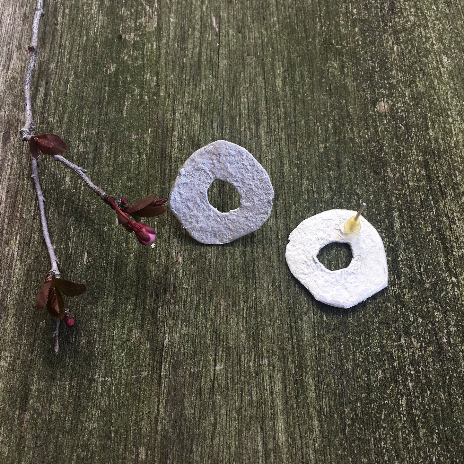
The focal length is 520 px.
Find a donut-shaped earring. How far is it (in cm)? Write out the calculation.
Location: (229, 172)
Edge pixels: (184, 226), (256, 161)
Span in pixels = sqrt((256 - 184)**2 + (226 - 161)**2) = 97 px
Actual span ~ 3.1 cm
Depth = focal length * actual span / span in pixels = 520 * 3.1 / 97 = 16.6 cm
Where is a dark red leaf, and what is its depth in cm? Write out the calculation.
Location: (148, 207)
Edge pixels: (127, 210), (167, 200)
Span in pixels = sqrt((167 - 127)**2 + (210 - 200)**2) = 41 px
Actual span ~ 1.2 cm
Depth = focal length * actual span / span in pixels = 520 * 1.2 / 41 = 15.2 cm
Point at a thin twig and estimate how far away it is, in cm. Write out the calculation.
Location: (44, 219)
Edge pixels: (31, 156), (57, 277)
Span in pixels = sqrt((57 - 31)**2 + (277 - 156)**2) = 124 px
Actual span ~ 4.0 cm
Depth = focal length * actual span / span in pixels = 520 * 4.0 / 124 = 16.8 cm
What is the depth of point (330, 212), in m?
0.17
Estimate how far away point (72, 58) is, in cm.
18.8
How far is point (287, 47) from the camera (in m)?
0.19
